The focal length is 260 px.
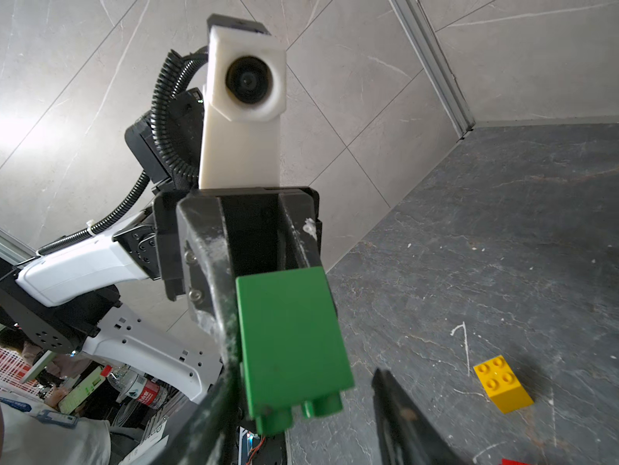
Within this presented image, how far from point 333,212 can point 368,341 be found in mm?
369

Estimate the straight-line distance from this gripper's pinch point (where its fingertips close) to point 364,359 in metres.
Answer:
0.388

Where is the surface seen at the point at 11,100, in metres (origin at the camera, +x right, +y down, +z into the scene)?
(-0.601, -0.249, 0.524)

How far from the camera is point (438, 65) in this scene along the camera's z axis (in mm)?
652

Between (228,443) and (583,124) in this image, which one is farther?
(583,124)

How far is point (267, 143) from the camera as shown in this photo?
147mm

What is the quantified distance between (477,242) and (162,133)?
0.464 meters

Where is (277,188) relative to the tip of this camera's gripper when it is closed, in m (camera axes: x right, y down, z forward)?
(-0.020, -0.076, 0.068)

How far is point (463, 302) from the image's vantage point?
1.258 feet

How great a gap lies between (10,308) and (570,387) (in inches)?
24.20

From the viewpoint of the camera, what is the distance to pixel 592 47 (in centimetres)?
38.6

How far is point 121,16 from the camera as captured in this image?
52.1 centimetres

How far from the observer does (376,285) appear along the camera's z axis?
53.4 cm

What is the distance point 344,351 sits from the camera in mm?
79

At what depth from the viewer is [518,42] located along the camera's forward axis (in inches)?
18.44

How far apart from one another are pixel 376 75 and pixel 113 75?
0.592 m

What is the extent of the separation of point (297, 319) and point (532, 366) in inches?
13.37

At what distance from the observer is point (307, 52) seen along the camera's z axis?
61.1cm

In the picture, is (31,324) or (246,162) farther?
(31,324)

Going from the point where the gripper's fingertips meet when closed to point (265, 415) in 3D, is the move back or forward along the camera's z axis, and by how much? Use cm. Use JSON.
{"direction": "back", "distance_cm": 2.4}

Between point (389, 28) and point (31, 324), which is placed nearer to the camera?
point (31, 324)

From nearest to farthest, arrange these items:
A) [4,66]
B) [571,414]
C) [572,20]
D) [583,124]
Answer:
1. [571,414]
2. [572,20]
3. [583,124]
4. [4,66]

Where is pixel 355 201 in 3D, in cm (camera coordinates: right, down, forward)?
(13.1, -8.2, 74.5)

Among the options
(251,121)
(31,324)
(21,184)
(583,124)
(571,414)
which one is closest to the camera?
(251,121)

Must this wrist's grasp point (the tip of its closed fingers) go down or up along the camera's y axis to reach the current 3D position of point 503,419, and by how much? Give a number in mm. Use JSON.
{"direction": "down", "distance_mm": 134}

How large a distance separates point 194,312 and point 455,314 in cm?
37.5

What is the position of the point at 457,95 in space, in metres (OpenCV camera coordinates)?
(0.385, -0.332, 0.676)
